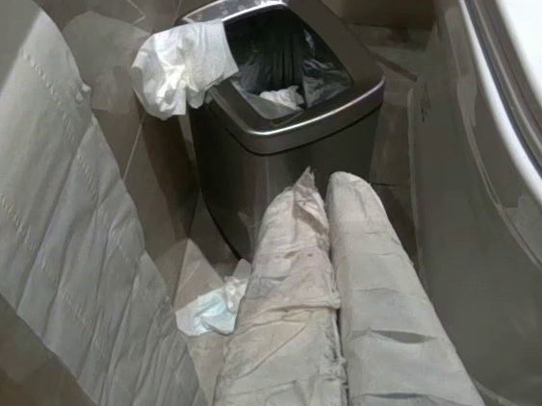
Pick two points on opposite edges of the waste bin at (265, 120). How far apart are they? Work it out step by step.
True span: about 22.8 cm
Endpoints: (193, 135), (382, 96)
Span in pixels = sqrt((382 - 193)^2 + (135 - 96)^2) = 193 px
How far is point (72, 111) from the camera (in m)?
0.263
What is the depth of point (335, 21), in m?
0.743
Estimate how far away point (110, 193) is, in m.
0.318
